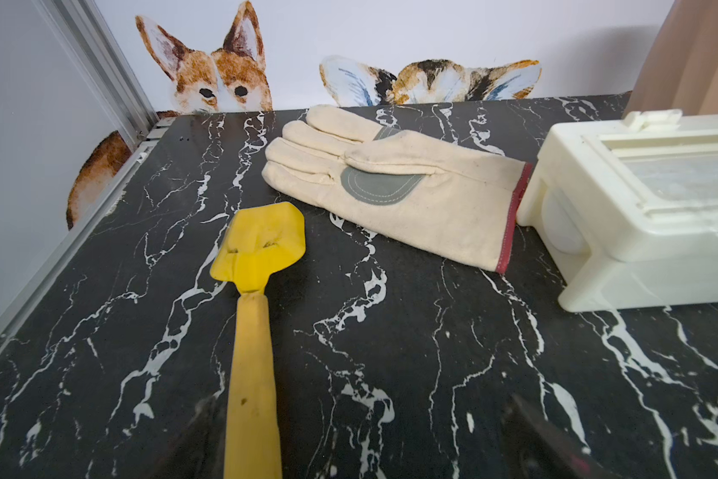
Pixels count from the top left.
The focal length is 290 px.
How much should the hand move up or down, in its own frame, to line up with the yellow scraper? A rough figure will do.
In the end effector frame, the vertical misalignment between the approach axis and the yellow scraper is 5 mm up.
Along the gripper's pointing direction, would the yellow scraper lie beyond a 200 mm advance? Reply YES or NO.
NO.
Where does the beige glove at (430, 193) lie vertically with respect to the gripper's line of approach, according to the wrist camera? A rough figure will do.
From the hand camera's perspective, the beige glove is offset from the gripper centerline by 17 mm up.
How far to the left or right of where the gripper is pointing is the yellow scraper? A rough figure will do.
The TCP must translate sideways to align with the yellow scraper, by 66 mm to the left.
